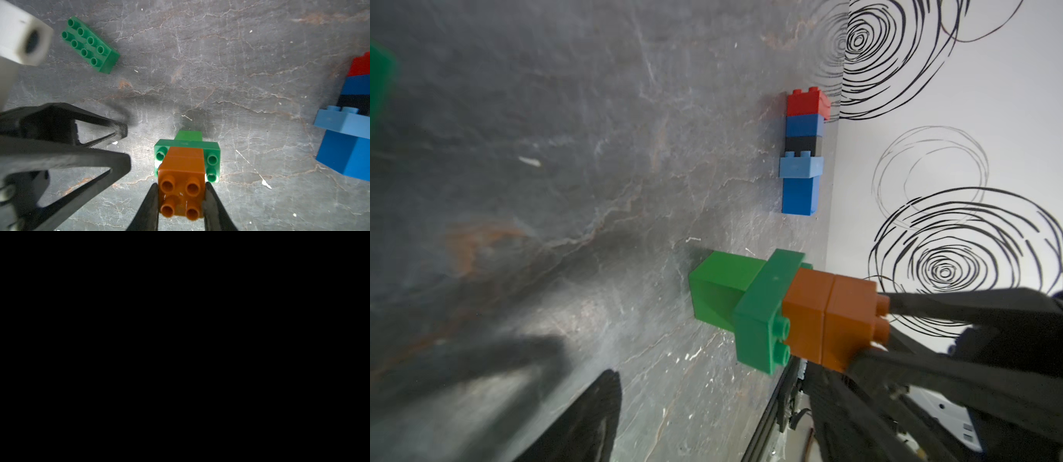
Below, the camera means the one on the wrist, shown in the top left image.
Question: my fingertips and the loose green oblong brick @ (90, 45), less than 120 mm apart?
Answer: nope

